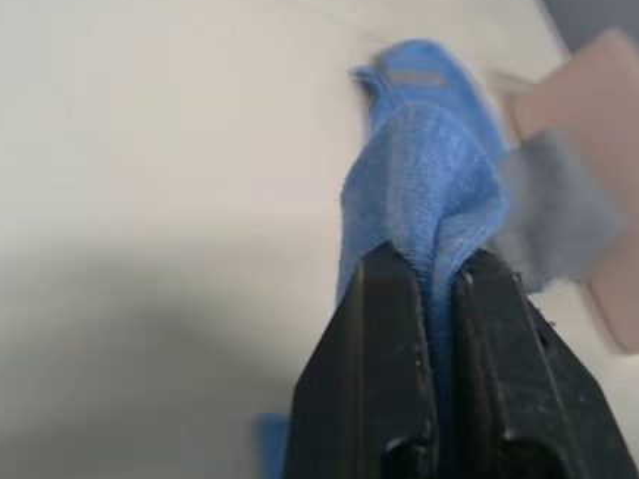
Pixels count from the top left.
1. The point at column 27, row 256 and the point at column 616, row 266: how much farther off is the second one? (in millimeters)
238
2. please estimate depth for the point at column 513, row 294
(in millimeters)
71
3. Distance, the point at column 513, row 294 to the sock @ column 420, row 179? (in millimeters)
23
